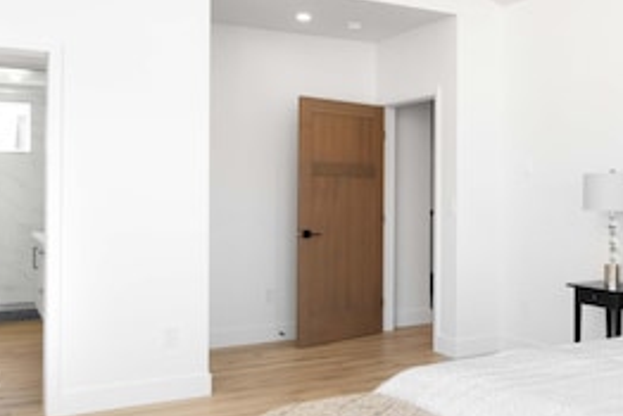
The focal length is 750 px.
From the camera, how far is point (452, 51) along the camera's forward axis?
558 cm

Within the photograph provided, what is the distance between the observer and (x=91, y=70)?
14.9 ft

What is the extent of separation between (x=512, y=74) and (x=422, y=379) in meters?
3.51

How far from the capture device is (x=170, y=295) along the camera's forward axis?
4685mm

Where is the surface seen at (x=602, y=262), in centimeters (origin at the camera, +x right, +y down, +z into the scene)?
(191, 36, 467)

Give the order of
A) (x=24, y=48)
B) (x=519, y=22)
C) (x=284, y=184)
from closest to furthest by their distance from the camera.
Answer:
(x=24, y=48) < (x=519, y=22) < (x=284, y=184)

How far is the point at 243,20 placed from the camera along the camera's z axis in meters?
6.01

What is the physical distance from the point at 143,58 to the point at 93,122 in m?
0.47

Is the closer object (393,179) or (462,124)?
(462,124)

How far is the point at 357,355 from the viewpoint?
569cm

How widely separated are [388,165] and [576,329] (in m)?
2.72

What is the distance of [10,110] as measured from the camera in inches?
315

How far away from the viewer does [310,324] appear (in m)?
6.14

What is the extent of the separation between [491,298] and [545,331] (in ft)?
1.83

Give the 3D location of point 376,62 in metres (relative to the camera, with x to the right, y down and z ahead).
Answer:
(0.61, -1.28, 6.73)

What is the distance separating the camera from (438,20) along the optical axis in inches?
224

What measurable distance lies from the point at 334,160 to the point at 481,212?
1.37 m

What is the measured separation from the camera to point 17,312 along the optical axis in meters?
7.94

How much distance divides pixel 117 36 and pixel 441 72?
7.77ft

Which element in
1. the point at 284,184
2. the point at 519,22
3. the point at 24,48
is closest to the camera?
the point at 24,48

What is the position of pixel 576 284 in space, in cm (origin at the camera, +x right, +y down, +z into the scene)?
(169, 48, 455)

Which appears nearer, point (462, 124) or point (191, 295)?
point (191, 295)

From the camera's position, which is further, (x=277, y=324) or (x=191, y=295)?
(x=277, y=324)
